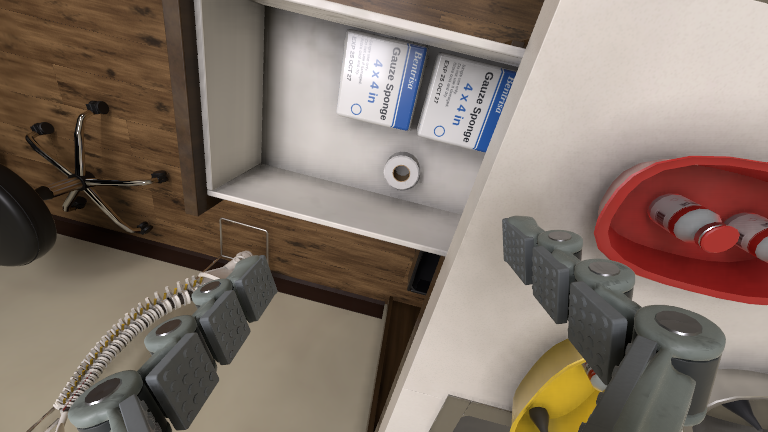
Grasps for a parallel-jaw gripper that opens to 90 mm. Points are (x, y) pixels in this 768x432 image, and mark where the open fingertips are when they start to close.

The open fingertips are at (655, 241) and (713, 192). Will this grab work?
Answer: Yes

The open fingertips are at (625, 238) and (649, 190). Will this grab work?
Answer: No

